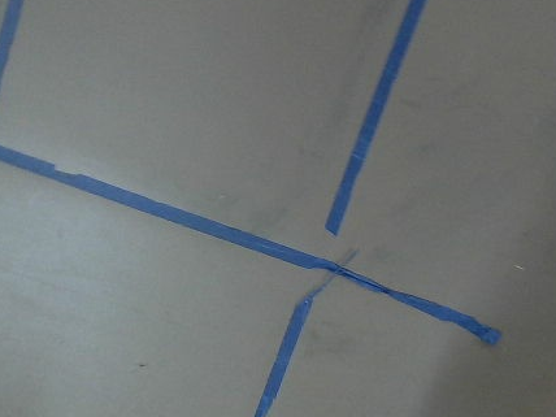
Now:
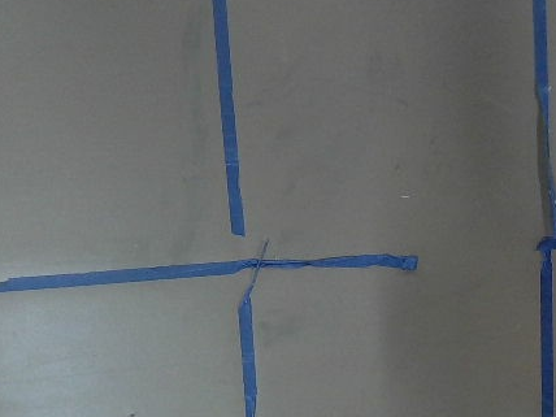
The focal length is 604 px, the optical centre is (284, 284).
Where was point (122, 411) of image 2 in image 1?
[134, 356]
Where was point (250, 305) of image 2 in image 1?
[309, 308]
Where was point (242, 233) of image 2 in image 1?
[335, 231]
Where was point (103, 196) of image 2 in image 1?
[211, 132]
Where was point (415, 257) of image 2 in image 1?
[498, 333]
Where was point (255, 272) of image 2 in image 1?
[330, 276]
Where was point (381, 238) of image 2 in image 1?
[474, 298]
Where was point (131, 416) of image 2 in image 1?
[141, 365]
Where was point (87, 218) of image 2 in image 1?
[185, 147]
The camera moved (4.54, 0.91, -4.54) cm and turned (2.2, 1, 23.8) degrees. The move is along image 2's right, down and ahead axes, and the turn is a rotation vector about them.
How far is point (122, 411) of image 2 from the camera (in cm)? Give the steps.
In image 1: (134, 356)
Lens distortion: small
With the camera's turn undone = (134, 356) rotated by (-2.2, -1, -23.8) degrees = (169, 437)
Disparity in x = 169 − 122 = 47 px
Pixels from centre = 169 − 284 = -115 px
Depth = (focal length × move right − pixels from centre × move ahead) ÷ disparity = (604 × 4.54 − (-115) × (-4.54)) ÷ 47 = (2742.16 − 522.1) ÷ 47 = 2220.06 ÷ 47 = 47.2 cm
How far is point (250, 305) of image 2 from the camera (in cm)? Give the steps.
In image 1: (309, 308)
Lens distortion: small
With the camera's turn undone = (309, 308) rotated by (-2.2, -1, -23.8) degrees = (311, 321)
Disparity in x = 311 − 250 = 61 px
Pixels from centre = 311 − 284 = 27 px
Depth = (focal length × move right − pixels from centre × move ahead) ÷ disparity = (604 × 4.54 − 27 × (-4.54)) ÷ 61 = (2742.16 − (-122.58)) ÷ 61 = 2864.74 ÷ 61 = 47.0 cm
